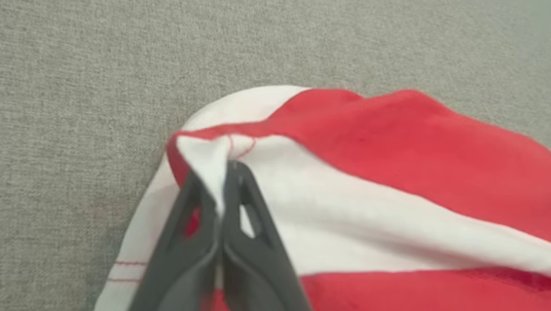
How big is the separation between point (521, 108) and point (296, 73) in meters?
0.178

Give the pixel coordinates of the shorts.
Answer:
[458, 284]

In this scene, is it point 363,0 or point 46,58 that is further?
point 363,0

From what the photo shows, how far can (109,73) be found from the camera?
174 mm

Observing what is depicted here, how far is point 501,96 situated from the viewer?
32.3 centimetres

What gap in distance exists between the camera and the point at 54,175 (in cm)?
14.6

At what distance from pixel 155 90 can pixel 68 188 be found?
54mm

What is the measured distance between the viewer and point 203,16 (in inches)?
8.48

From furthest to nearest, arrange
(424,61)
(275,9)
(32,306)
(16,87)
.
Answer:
(424,61) → (275,9) → (16,87) → (32,306)

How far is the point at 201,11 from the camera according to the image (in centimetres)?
21.7

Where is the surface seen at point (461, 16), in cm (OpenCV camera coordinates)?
(13.2, -10.0, 35.9)

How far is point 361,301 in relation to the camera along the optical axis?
15.1cm

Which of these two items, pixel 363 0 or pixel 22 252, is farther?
pixel 363 0

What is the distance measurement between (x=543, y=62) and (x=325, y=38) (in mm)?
225

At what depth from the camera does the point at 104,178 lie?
0.155 m

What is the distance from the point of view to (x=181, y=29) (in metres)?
0.204

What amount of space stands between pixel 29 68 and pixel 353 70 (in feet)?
0.521

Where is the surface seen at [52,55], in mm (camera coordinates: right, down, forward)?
(-82, -37, 165)
